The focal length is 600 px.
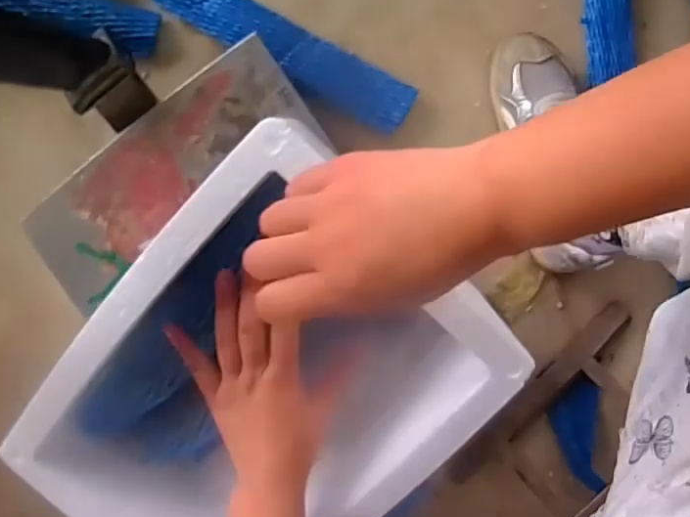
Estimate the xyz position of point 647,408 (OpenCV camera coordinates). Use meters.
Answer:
(0.215, 0.112, 0.385)

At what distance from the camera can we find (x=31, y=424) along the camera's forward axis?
376 mm

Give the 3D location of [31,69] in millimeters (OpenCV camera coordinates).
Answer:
(-283, -163, 465)

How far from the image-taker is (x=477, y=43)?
0.555m

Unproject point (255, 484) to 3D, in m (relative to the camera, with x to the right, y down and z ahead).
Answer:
(-0.060, 0.148, 0.372)

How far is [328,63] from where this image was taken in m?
0.546

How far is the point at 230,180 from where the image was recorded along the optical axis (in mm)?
339

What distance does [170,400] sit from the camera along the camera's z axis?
445mm

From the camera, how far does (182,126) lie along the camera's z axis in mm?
505

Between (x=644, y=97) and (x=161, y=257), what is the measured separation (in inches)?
10.95

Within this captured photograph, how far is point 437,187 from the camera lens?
25.9 cm

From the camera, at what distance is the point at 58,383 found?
1.210 ft

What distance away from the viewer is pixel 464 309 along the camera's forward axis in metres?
0.369

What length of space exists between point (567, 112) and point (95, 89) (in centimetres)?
41.1
